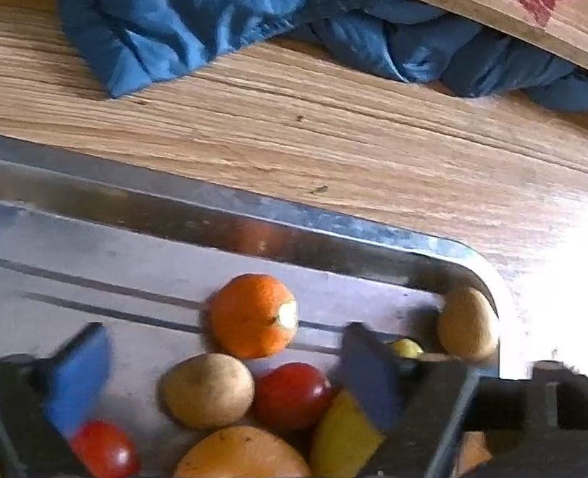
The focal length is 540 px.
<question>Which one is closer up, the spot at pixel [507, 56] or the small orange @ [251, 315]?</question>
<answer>The small orange @ [251, 315]</answer>
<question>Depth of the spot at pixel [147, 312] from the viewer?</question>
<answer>185 mm</answer>
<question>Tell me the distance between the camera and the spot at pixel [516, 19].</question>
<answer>224 mm</answer>
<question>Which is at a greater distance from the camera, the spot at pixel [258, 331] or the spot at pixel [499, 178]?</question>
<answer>The spot at pixel [499, 178]</answer>
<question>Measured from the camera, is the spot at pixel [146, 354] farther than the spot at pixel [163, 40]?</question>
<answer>Nope</answer>
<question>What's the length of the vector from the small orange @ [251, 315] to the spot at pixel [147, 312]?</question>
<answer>39 mm</answer>
